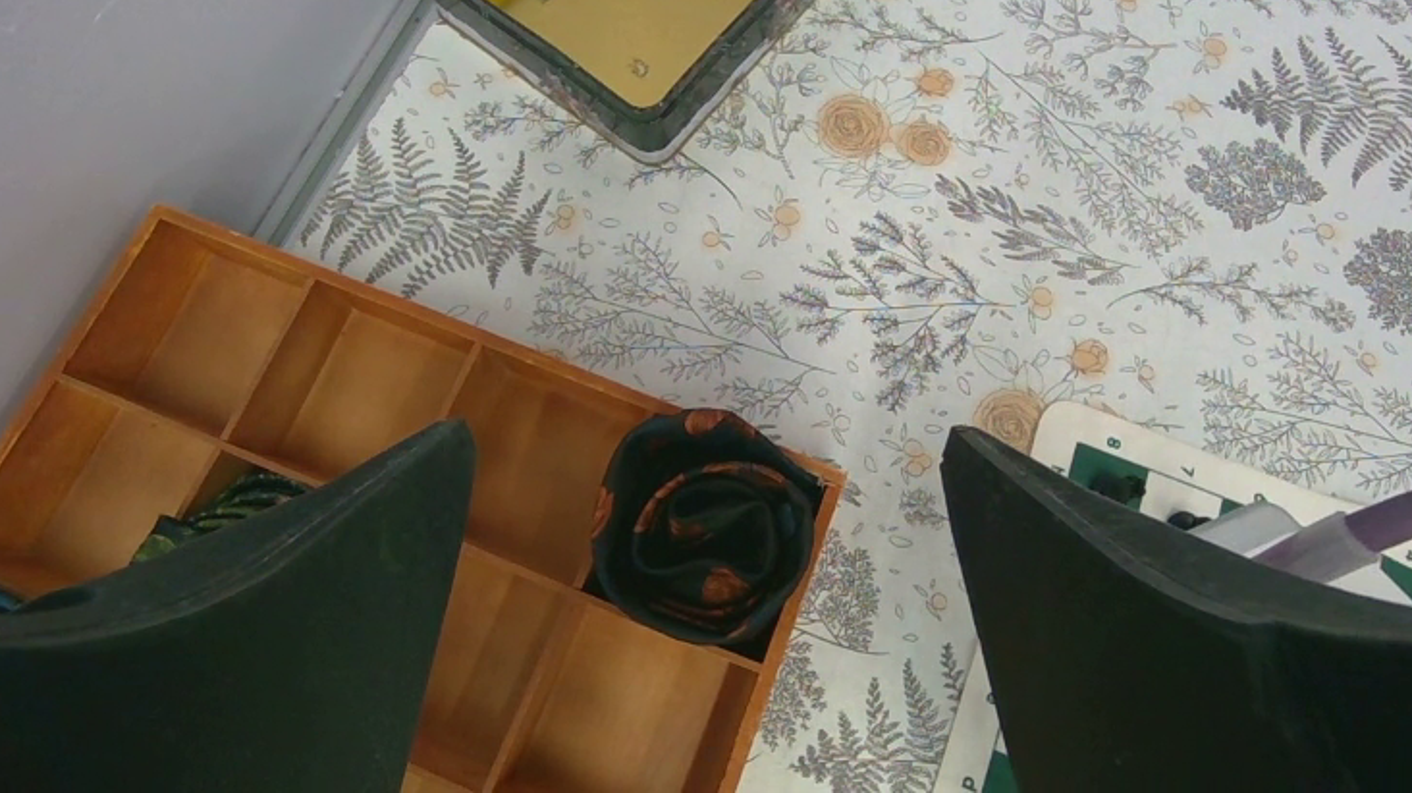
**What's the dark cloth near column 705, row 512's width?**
It's about 3.5 inches across.

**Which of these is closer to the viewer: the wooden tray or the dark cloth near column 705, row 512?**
The closer one is the dark cloth.

